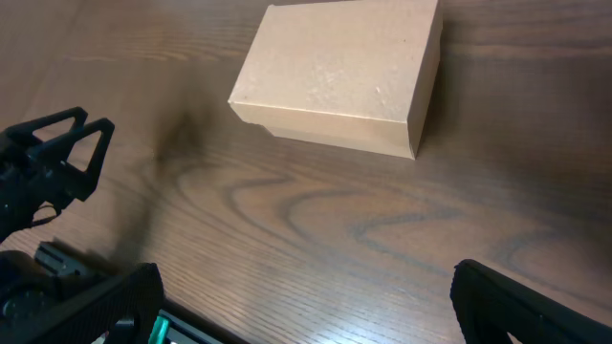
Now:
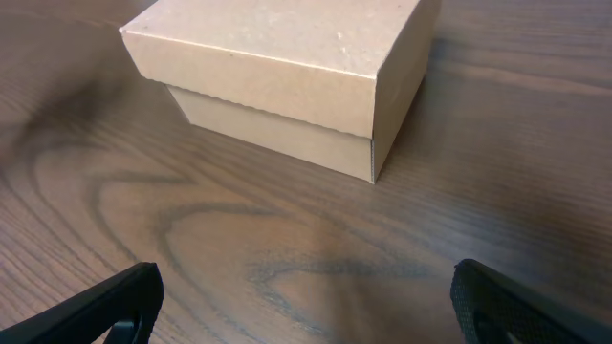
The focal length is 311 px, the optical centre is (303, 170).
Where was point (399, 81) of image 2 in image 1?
[420, 100]
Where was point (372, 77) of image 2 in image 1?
[404, 122]
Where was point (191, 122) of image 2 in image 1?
[275, 135]
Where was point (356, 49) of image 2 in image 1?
[391, 101]
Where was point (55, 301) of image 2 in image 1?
[239, 266]
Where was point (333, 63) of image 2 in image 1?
[379, 114]
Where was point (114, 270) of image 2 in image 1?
[265, 244]
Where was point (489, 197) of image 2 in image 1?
[493, 155]
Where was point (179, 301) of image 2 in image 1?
[311, 254]
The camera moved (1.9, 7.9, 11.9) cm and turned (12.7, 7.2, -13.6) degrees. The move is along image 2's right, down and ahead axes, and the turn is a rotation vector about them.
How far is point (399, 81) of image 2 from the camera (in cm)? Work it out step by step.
In image 1: (420, 100)
Lens distortion: small
Without the rotation = (420, 100) rotated by (-12.7, -7.2, 13.6) degrees = (380, 194)
Shift in y = 194 - 81 = 113 px
Pixels from centre = 194 - 170 = 24 px
Depth = (focal length × move down - pixels from centre × move ahead) / shift = (311 × 7.9 - 24 × 11.9) / 113 = (2456.9 - 285.6) / 113 = 2171.3 / 113 = 19.2 cm
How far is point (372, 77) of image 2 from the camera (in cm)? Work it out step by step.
In image 1: (404, 122)
Lens distortion: small
Without the rotation = (404, 122) rotated by (-12.7, -7.2, 13.6) degrees = (362, 211)
Shift in y = 211 - 77 = 134 px
Pixels from centre = 211 - 170 = 41 px
Depth = (focal length × move down - pixels from centre × move ahead) / shift = (311 × 7.9 - 41 × 11.9) / 134 = (2456.9 - 487.9) / 134 = 1969 / 134 = 14.7 cm
